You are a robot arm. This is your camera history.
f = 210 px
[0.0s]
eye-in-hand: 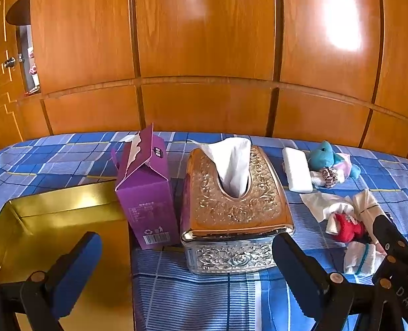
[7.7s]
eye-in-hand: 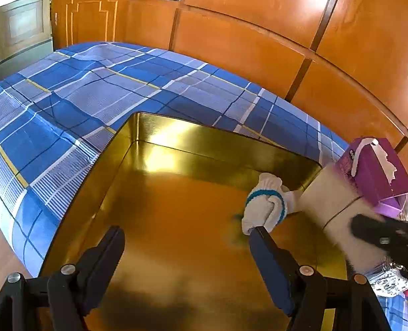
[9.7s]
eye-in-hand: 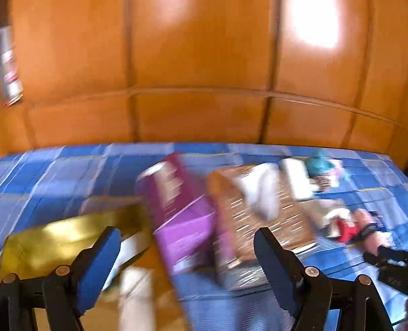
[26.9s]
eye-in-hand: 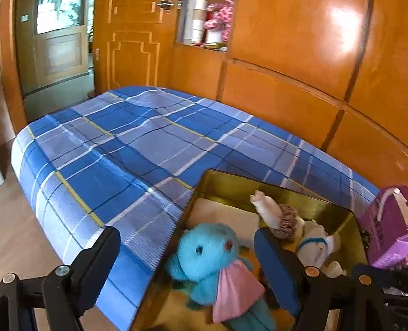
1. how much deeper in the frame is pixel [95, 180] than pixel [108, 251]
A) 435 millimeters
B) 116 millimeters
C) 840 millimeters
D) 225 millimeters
D)
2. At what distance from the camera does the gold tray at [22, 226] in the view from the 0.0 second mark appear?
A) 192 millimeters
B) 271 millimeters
B)
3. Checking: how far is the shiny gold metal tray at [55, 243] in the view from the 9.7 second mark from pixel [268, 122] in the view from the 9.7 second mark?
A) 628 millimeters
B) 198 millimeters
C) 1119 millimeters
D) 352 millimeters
A)
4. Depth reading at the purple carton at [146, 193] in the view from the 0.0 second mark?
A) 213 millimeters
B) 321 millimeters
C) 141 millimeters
A)
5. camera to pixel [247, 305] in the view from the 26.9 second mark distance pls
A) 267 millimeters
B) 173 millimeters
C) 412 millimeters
B)
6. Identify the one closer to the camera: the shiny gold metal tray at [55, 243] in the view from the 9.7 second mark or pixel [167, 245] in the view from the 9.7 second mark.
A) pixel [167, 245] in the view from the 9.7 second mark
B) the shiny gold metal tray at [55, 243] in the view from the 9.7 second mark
A)
